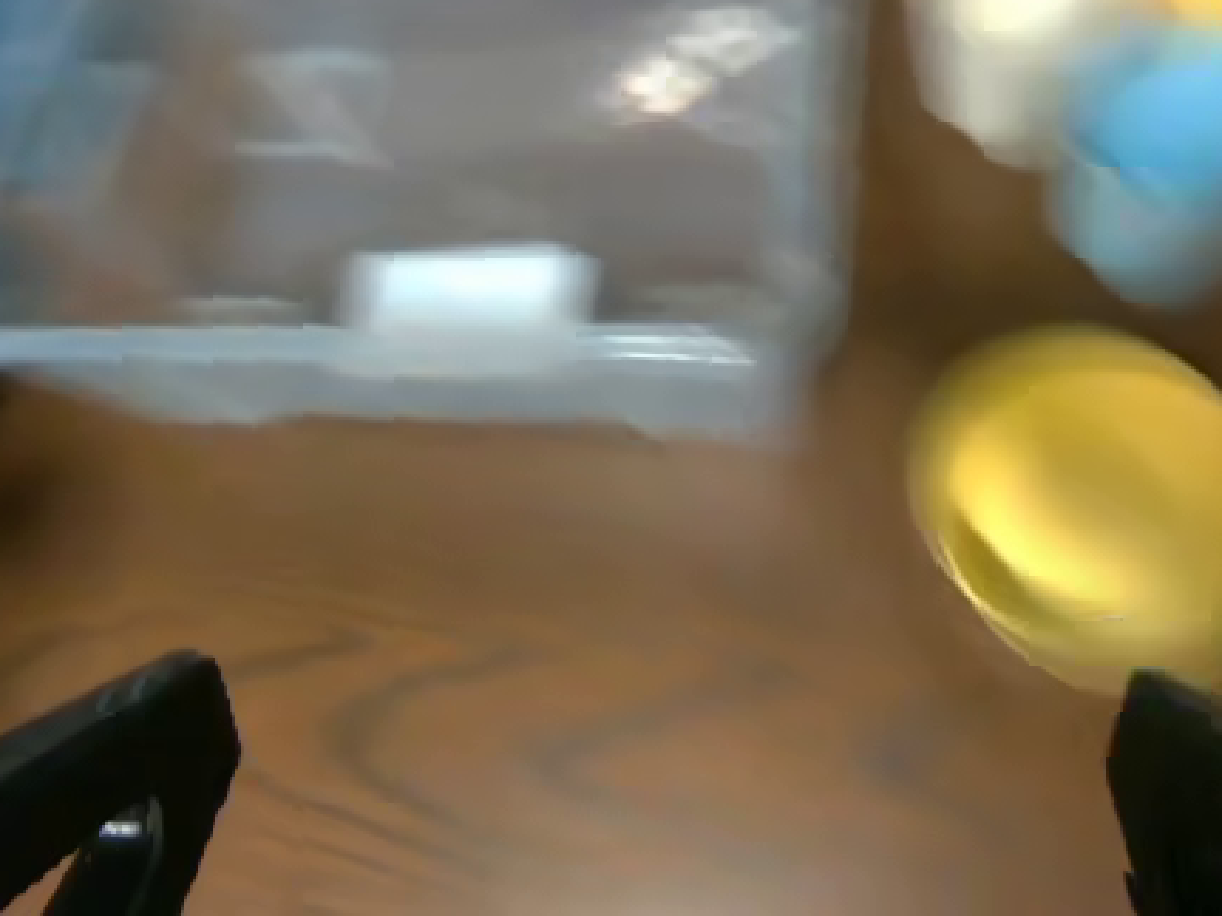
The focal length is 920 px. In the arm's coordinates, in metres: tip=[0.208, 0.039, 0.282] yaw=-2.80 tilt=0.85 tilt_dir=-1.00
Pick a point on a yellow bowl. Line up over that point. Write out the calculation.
Yellow bowl: at (1104, 503)
Spot straight below the gripper: (852, 769)
Gap right in the picture ≈ 0.106 m
Gap up in the picture ≈ 0.097 m
Picture right, in the arm's axes = (cos(yaw), sin(yaw)) = (cos(-2.80), sin(-2.80)) = (-0.942, -0.335)
Picture up, in the arm's axes = (-sin(yaw), cos(yaw)) = (0.335, -0.942)
Move = gap right × picture right + gap up × picture up = 0.106 × (-0.942, -0.335) + 0.097 × (0.335, -0.942) = (-0.067, -0.127) m
New position = tip + move = (0.208, 0.039) + (-0.067, -0.127) = (0.141, -0.088) m
Length of the move = √((-0.067)² + (-0.127)²) = 0.144 m
Lined up already (within 0.02 m)? 0.144 ≥ 0.02, so no
